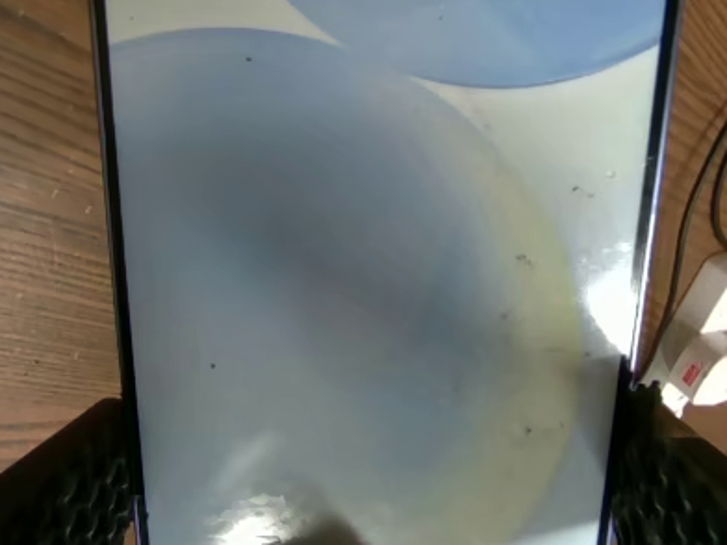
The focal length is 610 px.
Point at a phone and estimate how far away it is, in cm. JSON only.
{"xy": [384, 62], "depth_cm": 7.2}
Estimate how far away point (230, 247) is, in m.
0.079
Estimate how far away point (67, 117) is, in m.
0.198
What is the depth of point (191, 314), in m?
0.082
